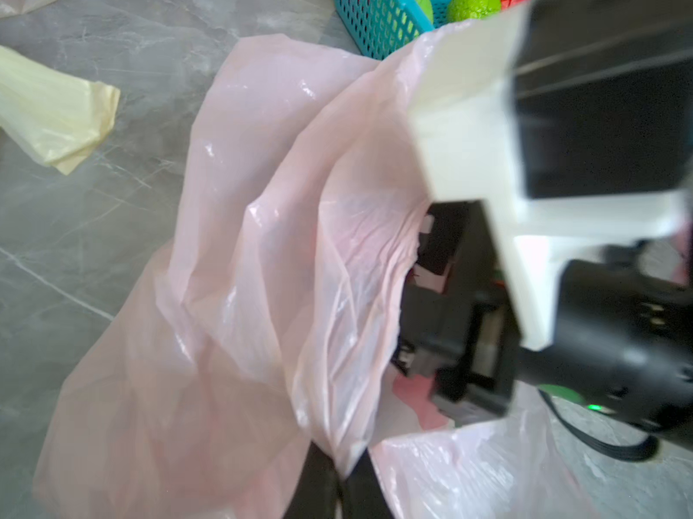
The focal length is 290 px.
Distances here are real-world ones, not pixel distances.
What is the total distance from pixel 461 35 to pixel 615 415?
13.4cm

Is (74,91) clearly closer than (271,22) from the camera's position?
Yes

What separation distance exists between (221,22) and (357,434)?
15.83 inches

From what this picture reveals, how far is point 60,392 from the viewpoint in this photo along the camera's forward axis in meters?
0.177

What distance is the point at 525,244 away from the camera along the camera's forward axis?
0.076 meters

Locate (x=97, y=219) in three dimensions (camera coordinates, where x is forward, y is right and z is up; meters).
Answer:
(0.216, -0.191, 0.029)

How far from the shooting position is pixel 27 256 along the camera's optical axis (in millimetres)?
196

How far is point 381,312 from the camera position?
97 millimetres

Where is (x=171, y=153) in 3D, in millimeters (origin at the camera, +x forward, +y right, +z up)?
(249, -155, 87)

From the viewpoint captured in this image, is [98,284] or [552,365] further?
[98,284]

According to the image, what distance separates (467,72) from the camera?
5.4 cm

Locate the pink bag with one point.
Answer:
(237, 269)

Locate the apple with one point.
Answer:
(410, 395)

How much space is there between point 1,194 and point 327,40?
1.126 feet

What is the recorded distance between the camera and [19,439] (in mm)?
165

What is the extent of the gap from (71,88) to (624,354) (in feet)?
0.777

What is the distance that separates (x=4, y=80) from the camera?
0.114 metres

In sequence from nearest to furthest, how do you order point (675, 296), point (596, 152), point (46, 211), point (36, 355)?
point (596, 152), point (675, 296), point (36, 355), point (46, 211)

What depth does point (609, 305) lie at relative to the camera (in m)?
0.107
